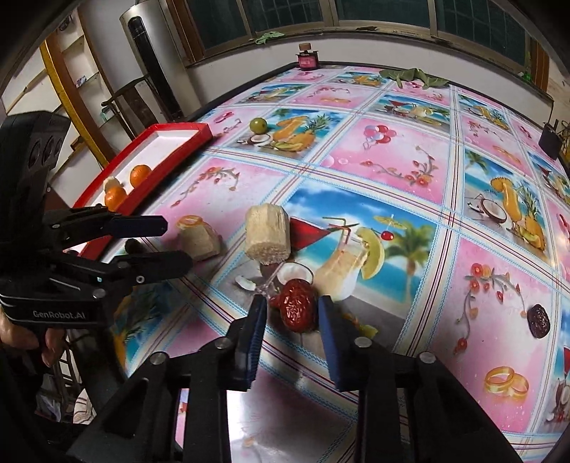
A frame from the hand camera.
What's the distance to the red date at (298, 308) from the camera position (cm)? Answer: 11.7 centimetres.
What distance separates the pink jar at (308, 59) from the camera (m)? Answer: 0.452 metres.
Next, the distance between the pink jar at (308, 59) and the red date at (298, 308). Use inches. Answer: 25.7 inches.
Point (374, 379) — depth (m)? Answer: 0.057 metres.
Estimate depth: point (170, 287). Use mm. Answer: 162 millimetres.
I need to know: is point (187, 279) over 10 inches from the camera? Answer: No.
